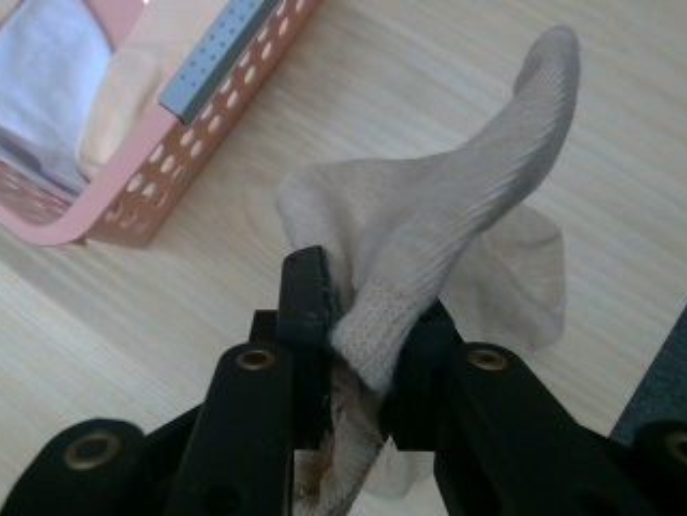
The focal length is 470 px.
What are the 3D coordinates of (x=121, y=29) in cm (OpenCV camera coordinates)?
(-12.4, -12.8, 24.9)

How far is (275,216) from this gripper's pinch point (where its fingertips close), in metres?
0.135

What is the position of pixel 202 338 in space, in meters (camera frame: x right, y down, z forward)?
(-0.071, 0.041, 0.232)

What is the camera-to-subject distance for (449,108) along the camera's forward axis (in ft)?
0.817

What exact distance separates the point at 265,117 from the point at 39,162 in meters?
0.116

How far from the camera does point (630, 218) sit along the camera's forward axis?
0.799 ft

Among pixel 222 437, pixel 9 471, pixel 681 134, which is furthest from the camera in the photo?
pixel 681 134

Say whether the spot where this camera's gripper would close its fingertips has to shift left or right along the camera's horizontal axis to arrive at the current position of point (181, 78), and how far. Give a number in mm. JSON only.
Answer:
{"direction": "left", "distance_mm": 57}

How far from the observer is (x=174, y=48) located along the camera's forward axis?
9.61 inches

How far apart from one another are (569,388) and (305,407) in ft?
0.641

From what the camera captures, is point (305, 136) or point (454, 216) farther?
point (305, 136)

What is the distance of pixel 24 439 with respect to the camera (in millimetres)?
224

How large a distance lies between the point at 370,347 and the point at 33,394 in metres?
0.229

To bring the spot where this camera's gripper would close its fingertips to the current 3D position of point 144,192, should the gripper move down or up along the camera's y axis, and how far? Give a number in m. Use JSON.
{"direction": "up", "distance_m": 0.036}

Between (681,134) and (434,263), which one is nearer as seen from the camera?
(434,263)

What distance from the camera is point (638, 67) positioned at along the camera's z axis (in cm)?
25.4

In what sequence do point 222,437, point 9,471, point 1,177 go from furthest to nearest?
point 9,471 > point 1,177 > point 222,437

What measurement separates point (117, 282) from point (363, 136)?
0.150m

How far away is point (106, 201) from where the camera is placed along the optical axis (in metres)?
0.155

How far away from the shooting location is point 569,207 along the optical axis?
0.799 ft

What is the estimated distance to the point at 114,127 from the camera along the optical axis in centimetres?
23.2

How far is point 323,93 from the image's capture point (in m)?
0.249

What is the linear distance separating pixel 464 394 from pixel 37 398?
24.3 centimetres

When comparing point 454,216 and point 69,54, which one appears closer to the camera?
point 454,216

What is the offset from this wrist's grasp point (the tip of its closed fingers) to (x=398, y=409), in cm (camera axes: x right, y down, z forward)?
(1.0, 1.9, -3.3)

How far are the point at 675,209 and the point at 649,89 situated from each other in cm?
6.4

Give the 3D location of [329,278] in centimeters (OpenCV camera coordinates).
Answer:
(-0.3, 0.4, 9.6)
